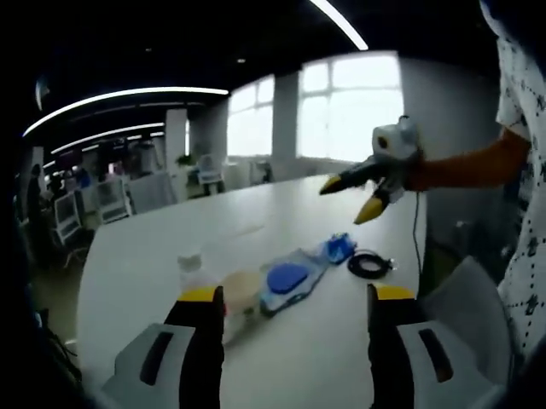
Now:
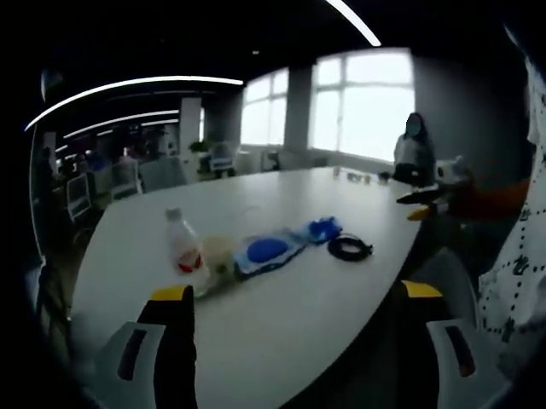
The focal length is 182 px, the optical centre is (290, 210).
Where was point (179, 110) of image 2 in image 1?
[164, 122]
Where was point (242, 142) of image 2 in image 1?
[229, 154]
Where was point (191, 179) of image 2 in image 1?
[181, 195]
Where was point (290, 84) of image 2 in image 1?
[276, 92]
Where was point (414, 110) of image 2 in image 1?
[403, 112]
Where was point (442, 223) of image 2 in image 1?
[437, 224]
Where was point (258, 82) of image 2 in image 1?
[242, 91]
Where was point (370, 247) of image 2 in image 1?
[389, 262]
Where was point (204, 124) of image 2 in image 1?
[189, 137]
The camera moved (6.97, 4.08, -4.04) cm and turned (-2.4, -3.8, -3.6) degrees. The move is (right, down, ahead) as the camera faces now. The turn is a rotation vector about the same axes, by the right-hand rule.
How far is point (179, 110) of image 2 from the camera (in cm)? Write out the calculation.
Same point in image 1: (164, 122)
Lens distortion: too large to triangulate
Depth by eye ≈ 422.0 cm
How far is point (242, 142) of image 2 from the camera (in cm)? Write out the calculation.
Same point in image 1: (229, 154)
Lens distortion: small
Corrected for the turn = (229, 154) rotated by (2.4, 3.8, 3.6) degrees = (245, 143)
Parallax in x = 245 − 242 = 3 px, too small to triangulate
Depth by eye ≈ 437.6 cm
